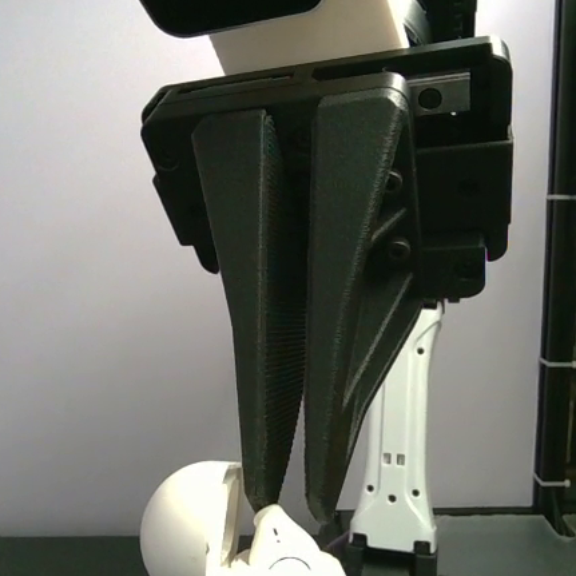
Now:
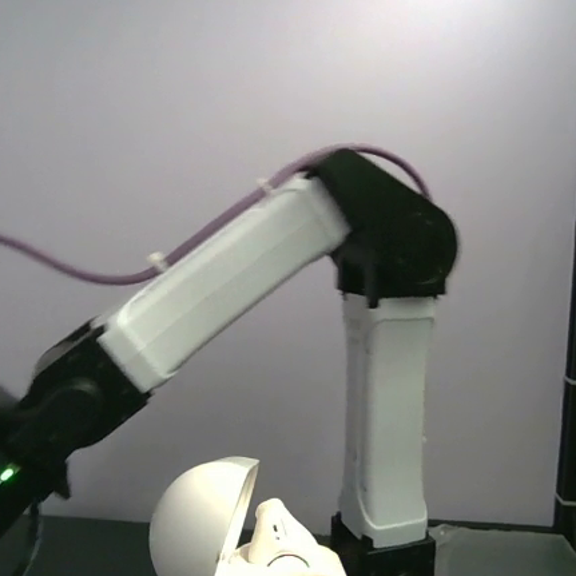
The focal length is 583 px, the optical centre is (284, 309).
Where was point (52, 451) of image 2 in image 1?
moved
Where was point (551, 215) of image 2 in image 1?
[522, 194]
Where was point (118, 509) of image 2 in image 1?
[88, 523]
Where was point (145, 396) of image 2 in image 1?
moved
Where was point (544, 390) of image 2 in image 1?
[519, 371]
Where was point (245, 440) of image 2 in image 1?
[217, 443]
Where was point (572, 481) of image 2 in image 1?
[551, 462]
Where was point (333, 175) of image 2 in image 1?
moved
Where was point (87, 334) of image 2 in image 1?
moved
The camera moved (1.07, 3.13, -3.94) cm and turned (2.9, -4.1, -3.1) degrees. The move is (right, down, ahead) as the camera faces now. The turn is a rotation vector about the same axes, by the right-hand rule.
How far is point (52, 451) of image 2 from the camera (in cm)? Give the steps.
Same point in image 1: it moved, so can't triangulate
Estimated depth ≈ 33.9 cm
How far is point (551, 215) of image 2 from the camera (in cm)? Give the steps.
Same point in image 1: (522, 194)
Lens distortion: small
Without the rotation = (522, 194) rotated by (-2.9, 4.1, 3.1) degrees = (575, 236)
Parallax in x = 575 - 551 = 24 px
Pixels from centre = 575 - 284 = 291 px
Depth = (focal length * move right - pixels from centre * move ahead) / parallax = (583 * 1.07 - 291 * (-3.94)) / 24 = (623.81 - (-1146.54)) / 24 = 1770.35 / 24 = 73.8 cm
